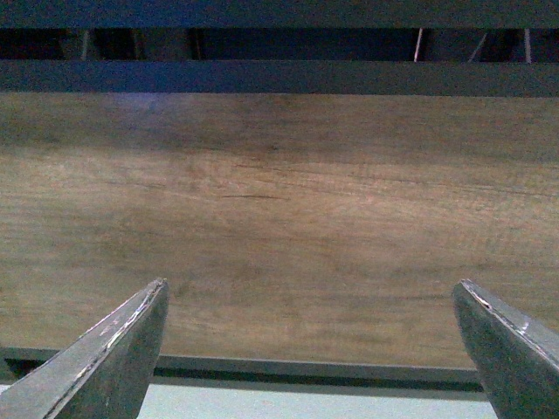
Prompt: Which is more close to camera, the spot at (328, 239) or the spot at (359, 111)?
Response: the spot at (359, 111)

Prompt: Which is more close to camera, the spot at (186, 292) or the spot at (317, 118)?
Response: the spot at (317, 118)

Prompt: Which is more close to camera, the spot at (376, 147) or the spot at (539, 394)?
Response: the spot at (539, 394)

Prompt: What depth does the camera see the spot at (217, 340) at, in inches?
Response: 20.1in

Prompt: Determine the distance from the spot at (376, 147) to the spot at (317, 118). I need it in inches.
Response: 2.7in

